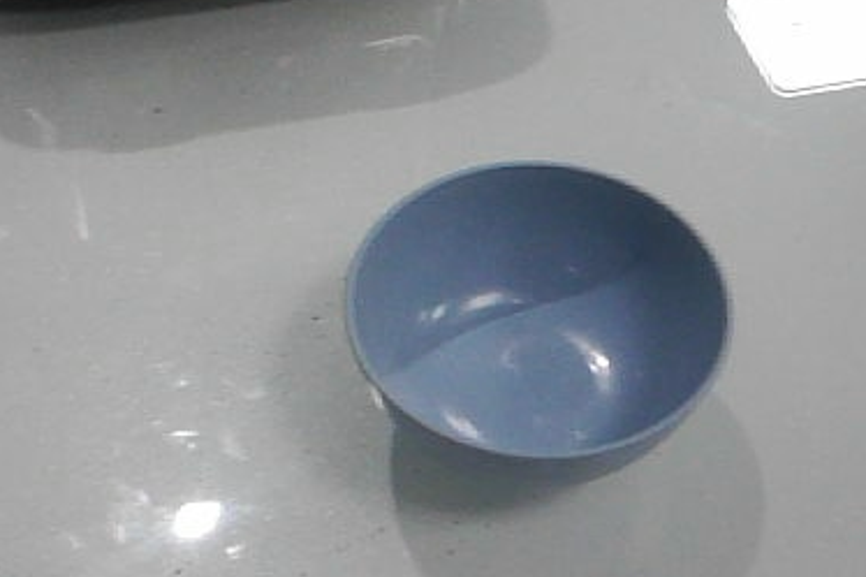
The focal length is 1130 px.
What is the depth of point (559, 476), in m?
0.373
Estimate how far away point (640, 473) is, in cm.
42.1
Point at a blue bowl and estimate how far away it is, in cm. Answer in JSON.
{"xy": [540, 313], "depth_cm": 45.6}
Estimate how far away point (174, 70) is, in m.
0.550
